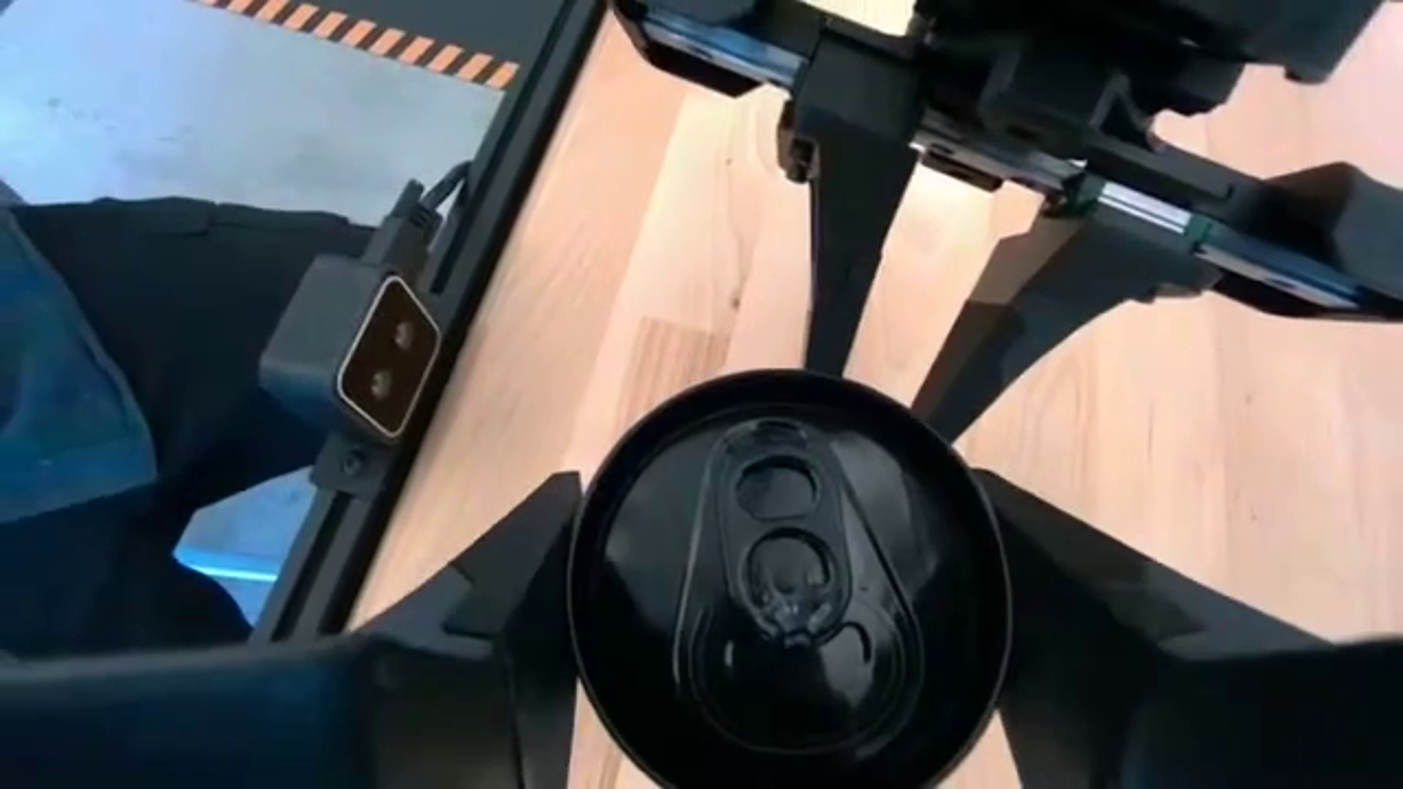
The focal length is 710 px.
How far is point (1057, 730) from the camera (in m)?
0.08
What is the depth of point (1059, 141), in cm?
13.8
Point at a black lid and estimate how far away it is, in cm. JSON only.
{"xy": [792, 584], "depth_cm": 8.4}
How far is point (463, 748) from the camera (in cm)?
6.1
